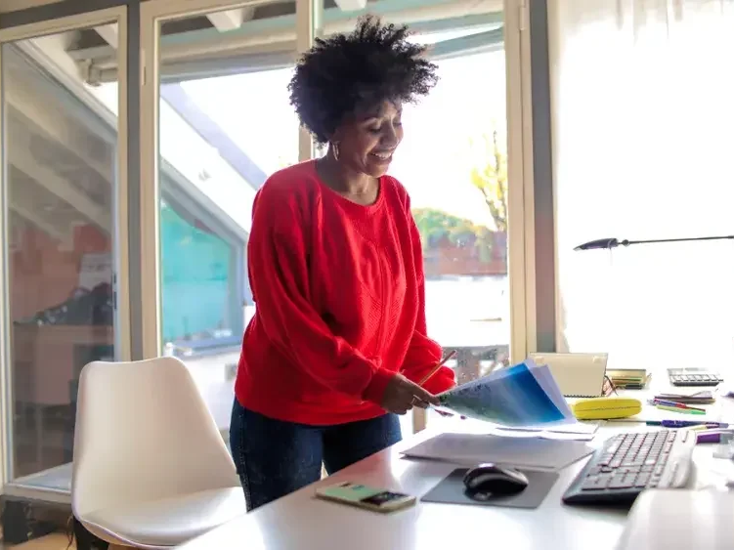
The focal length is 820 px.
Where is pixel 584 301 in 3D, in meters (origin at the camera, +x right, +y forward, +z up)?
(0.73, 2.72, -0.09)

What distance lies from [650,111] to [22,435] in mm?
3287

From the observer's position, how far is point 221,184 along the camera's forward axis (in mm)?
3846

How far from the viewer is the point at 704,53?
2.56 metres

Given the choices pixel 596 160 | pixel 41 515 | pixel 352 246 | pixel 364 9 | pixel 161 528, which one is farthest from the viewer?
pixel 41 515

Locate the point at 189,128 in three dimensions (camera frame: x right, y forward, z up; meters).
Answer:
(-0.81, 3.77, 0.67)

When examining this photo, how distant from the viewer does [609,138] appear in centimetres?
268

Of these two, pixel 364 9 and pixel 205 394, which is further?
pixel 205 394

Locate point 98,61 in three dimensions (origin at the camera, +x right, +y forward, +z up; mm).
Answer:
(-1265, 3938, 1010)

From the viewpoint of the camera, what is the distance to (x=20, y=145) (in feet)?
13.5

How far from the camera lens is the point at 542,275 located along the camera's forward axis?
2.83 metres

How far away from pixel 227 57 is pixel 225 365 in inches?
55.0

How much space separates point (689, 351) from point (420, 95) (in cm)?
133

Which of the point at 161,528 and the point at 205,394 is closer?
the point at 161,528

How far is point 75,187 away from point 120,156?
0.48 m

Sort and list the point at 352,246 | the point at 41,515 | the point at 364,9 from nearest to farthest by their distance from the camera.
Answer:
the point at 352,246
the point at 364,9
the point at 41,515

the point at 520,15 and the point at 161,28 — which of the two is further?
the point at 161,28

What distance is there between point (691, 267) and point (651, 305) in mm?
177

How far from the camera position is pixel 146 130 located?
362 cm

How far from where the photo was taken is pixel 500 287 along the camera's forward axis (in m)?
2.98

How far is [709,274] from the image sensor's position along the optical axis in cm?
255

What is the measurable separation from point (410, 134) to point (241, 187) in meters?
1.01

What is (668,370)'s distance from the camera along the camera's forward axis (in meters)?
2.48
